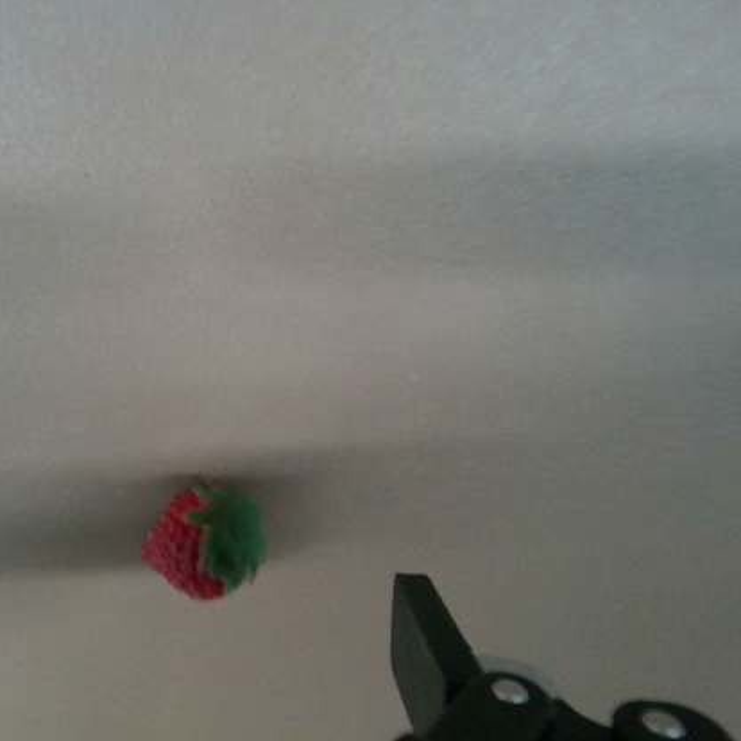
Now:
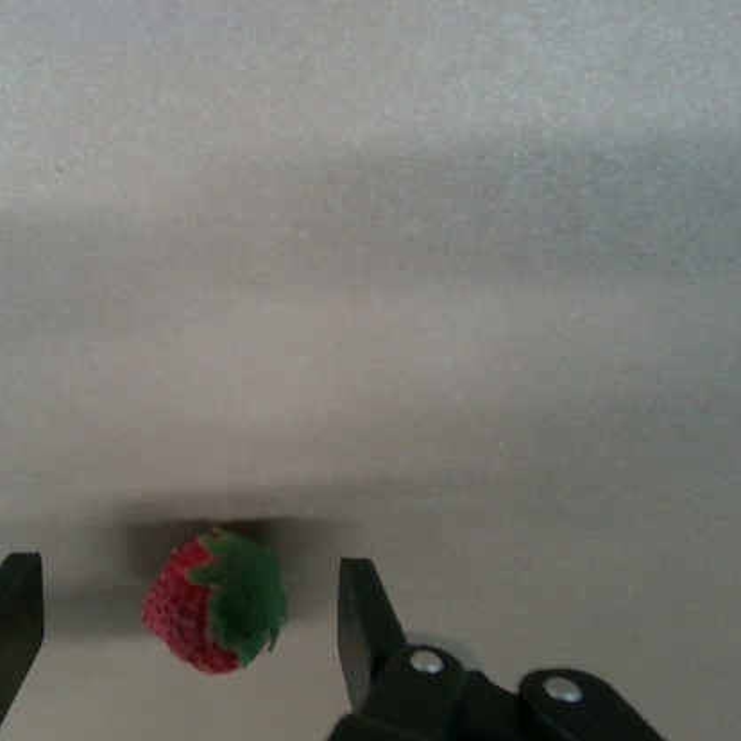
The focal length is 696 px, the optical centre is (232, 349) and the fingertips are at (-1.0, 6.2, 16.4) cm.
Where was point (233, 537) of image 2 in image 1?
[223, 489]
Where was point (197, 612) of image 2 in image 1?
[191, 547]
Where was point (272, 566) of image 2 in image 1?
[254, 512]
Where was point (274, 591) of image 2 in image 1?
[256, 533]
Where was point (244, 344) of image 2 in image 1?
[237, 326]
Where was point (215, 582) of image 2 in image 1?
[207, 523]
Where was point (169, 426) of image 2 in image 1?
[170, 393]
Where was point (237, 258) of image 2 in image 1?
[234, 254]
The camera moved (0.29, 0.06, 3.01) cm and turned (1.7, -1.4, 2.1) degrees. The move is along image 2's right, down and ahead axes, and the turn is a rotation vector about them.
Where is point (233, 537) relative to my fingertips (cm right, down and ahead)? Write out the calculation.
Same point in image 1: (223, 489)
Lens distortion: small
With the camera's turn undone = (223, 489) rotated by (-1.7, 1.4, -2.1) degrees = (246, 511)
Shift in y = 511 - 537 = -26 px
Pixels from centre = 511 - 349 = 162 px
Depth = (focal length * move down - pixels from centre * move ahead) / shift = (696 * 0.06 - 162 * 3.01) / (-26) = (41.76 - 487.62) / (-26) = -445.86 / (-26) = 17.1 cm
Right of the camera = (x - centre x) * depth / focal length = (233 - 232) * 17.1 / 696 = 0.0 cm
Down from the camera = (y - centre y) * depth / focal length = (537 - 349) * 17.1 / 696 = 4.6 cm
Offset = (right, down, depth) - fingertips = (0.0, 4.6, 17.1) - (-1.0, 6.2, 16.4) = (1.0, -1.6, 0.7) cm
If I closed now, would that point be between the fingertips? maybe
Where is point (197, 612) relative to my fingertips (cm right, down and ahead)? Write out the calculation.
Same point in image 1: (191, 547)
Lens distortion: small
With the camera's turn undone = (191, 547) rotated by (-1.7, 1.4, -2.1) degrees = (215, 570)
Shift in y = 570 - 612 = -42 px
Pixels from centre = 570 - 349 = 221 px
Depth = (focal length * move down - pixels from centre * move ahead) / shift = (696 * 0.06 - 221 * 3.01) / (-42) = (41.76 - 665.21) / (-42) = -623.45 / (-42) = 14.8 cm
Right of the camera = (x - centre x) * depth / focal length = (197 - 232) * 14.8 / 696 = -0.7 cm
Down from the camera = (y - centre y) * depth / focal length = (612 - 349) * 14.8 / 696 = 5.6 cm
Offset = (right, down, depth) - fingertips = (-0.7, 5.6, 14.8) - (-1.0, 6.2, 16.4) = (0.3, -0.6, -1.6) cm
If I closed now, would that point be between the fingertips? yes
